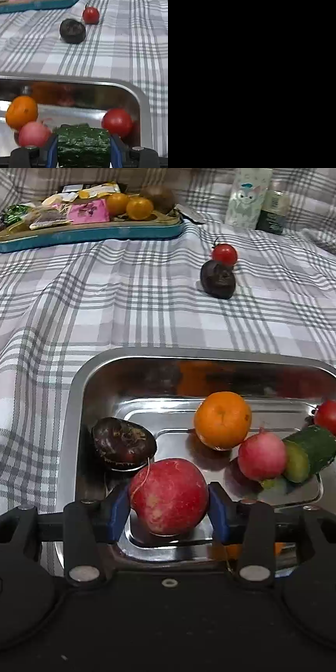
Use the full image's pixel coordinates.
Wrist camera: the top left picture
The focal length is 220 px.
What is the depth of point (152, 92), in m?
0.274
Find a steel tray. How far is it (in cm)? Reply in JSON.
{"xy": [142, 104], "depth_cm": 24.2}
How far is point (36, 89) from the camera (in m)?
0.285
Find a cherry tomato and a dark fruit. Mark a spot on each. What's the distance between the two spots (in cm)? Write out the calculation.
Cherry tomato: pixel (117, 122), depth ≈ 23.4 cm
Dark fruit: pixel (72, 31), depth ≈ 36.2 cm
Gap across the image ≈ 14.3 cm
Depth gap = 36.2 - 23.4 = 12.8 cm
Total distance = √(gap across the image² + depth gap²) = √(14.3² + 12.8²) = 19.2 cm
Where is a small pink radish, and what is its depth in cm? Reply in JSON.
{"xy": [33, 134], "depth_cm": 21.9}
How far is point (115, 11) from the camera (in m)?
0.462
